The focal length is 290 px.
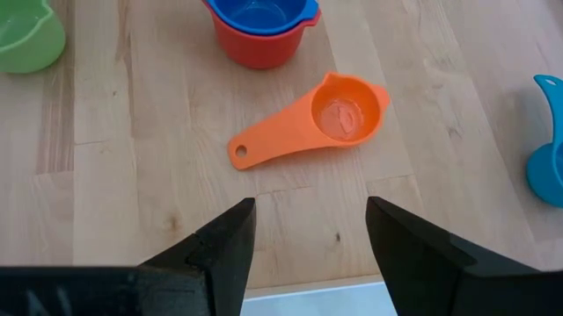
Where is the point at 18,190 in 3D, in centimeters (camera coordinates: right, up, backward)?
(-20.3, -2.4, -21.5)

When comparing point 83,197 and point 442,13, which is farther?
point 442,13

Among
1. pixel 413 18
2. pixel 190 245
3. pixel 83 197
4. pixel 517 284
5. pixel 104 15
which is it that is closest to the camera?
pixel 517 284

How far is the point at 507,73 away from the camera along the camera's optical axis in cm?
29.3

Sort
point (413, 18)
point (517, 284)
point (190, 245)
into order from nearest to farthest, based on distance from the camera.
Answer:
point (517, 284)
point (190, 245)
point (413, 18)

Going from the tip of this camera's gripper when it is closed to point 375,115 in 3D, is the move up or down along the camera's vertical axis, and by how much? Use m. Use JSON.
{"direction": "up", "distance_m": 0.054}

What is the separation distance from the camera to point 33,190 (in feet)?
0.707

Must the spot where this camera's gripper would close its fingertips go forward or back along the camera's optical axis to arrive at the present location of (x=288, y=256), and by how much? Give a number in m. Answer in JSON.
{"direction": "forward", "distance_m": 0.112}

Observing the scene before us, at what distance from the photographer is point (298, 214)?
0.758ft

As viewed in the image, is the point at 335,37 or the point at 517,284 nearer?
the point at 517,284

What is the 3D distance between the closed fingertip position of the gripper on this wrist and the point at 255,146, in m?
0.128

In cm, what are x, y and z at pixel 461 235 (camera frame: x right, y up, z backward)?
(15.2, -6.6, -24.0)

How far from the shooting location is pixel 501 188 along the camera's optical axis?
256mm

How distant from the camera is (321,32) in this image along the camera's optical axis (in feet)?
0.927

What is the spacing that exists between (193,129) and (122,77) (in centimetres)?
8.0

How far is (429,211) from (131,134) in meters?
0.261

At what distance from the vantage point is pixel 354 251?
22.7 centimetres

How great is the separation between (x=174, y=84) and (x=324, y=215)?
0.173m

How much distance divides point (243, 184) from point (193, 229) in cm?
5.2

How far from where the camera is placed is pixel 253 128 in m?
0.232

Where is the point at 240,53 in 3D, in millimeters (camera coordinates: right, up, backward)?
(-37, 90, -242)

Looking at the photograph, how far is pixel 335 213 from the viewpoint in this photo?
0.769 feet

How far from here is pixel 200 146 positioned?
23.8 centimetres

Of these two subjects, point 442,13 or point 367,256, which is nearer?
point 367,256

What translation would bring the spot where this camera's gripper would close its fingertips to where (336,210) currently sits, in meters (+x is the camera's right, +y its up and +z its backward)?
(0.034, -0.024, -0.126)

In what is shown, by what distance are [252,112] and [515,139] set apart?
25.4 centimetres

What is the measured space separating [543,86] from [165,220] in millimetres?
360
